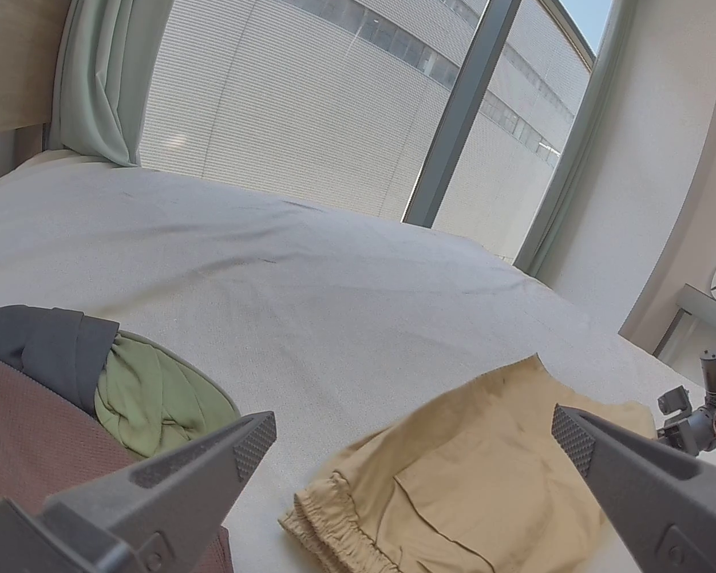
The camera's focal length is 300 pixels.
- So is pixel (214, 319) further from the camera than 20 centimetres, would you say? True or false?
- true
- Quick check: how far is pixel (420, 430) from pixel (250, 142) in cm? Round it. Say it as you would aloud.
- one hundred sixteen centimetres
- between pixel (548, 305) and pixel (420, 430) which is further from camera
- pixel (548, 305)
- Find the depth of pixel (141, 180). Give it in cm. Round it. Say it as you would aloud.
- seventy-one centimetres
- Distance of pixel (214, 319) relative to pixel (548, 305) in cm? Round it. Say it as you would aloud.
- one hundred one centimetres
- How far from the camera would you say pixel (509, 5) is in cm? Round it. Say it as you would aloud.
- ninety-seven centimetres
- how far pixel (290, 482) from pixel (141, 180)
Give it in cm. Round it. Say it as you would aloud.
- eighty-five centimetres
